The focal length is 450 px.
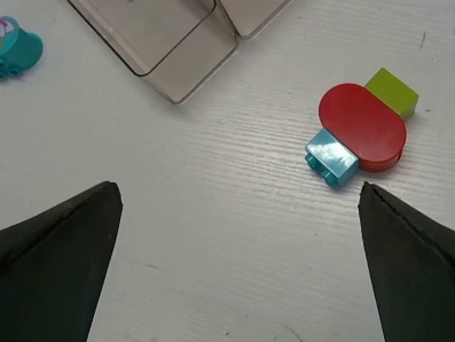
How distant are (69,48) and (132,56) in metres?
0.067

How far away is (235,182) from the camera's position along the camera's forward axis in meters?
0.340

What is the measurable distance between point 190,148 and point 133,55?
10.4 cm

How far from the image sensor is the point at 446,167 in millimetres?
297

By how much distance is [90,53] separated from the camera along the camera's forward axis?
1.327 ft

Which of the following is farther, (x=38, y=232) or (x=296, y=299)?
(x=296, y=299)

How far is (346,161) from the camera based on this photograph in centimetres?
28.7

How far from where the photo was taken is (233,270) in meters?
0.326

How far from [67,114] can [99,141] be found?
0.044m

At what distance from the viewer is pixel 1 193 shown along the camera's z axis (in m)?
0.400

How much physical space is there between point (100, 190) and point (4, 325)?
2.23 inches

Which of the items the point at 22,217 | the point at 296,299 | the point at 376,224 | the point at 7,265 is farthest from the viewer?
the point at 22,217

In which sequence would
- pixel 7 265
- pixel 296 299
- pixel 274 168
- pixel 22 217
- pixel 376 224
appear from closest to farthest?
pixel 7 265, pixel 376 224, pixel 296 299, pixel 274 168, pixel 22 217

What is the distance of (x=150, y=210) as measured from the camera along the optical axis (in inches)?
13.99

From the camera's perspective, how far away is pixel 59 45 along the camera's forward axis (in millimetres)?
417

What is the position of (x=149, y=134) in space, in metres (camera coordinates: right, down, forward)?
(-0.063, -0.030, 0.370)

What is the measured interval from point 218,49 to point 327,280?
189 millimetres

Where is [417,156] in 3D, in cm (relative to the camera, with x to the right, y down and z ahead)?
(13.3, -1.0, 30.4)

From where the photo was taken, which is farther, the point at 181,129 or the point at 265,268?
the point at 181,129

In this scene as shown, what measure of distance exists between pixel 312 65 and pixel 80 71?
0.674 ft

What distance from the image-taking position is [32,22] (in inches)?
17.02

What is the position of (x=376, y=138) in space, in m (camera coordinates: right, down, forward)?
(0.096, -0.021, 0.283)

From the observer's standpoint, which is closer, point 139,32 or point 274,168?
point 274,168
